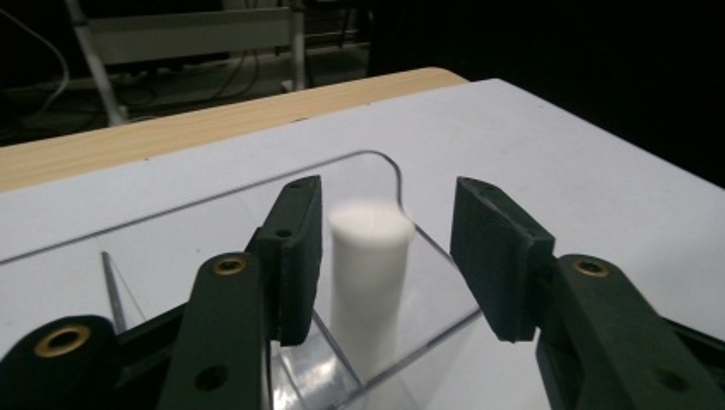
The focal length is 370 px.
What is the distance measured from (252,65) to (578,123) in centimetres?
183.0

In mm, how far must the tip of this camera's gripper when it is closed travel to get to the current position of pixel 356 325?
59

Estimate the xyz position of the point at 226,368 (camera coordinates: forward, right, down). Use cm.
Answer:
(4.5, -1.7, 2.0)

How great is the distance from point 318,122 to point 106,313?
21.7 centimetres

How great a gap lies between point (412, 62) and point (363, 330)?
1.168 metres

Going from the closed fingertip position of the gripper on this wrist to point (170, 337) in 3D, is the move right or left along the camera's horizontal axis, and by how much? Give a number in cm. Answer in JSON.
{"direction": "left", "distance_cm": 4.1}

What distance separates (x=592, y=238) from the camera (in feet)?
0.829

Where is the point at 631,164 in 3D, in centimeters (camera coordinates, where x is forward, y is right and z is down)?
(33.0, 24.1, -3.6)

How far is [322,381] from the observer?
0.460 ft

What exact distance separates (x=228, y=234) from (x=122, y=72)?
1.701 m

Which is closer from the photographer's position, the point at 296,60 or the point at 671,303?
the point at 671,303

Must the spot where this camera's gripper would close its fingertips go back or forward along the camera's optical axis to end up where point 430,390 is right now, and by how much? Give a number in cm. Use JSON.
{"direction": "forward", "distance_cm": 5.3}

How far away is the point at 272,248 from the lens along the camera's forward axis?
0.070 meters

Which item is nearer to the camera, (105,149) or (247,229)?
(247,229)

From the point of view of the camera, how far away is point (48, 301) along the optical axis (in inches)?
7.27

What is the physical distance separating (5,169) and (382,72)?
1136 millimetres

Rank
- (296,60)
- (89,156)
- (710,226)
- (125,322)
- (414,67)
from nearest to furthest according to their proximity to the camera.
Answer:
(125,322) → (710,226) → (89,156) → (414,67) → (296,60)

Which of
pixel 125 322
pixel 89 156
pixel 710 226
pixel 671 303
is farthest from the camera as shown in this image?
pixel 89 156

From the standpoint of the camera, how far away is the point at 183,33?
1.311 meters

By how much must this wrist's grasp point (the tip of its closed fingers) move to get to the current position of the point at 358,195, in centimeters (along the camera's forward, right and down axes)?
(14.9, -1.3, -1.4)

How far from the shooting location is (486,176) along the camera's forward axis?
296 millimetres

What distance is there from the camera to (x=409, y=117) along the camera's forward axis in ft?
1.162

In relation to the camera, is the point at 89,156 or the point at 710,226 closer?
the point at 710,226

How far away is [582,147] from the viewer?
34.4 centimetres

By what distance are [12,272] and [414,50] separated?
1.151 metres

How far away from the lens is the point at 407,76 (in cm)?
48.5

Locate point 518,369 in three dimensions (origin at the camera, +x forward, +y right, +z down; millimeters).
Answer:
(178, 75, 79)
